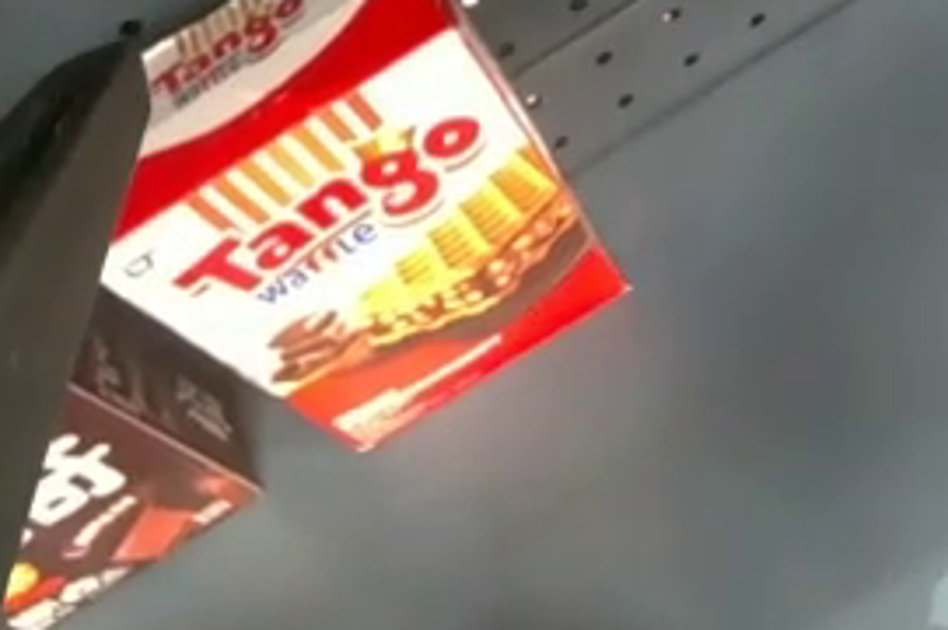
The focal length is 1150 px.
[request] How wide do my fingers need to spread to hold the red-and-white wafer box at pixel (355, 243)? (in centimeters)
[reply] Roughly 9.8 centimeters.
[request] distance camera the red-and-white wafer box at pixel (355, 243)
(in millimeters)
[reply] Roughly 284 millimeters.
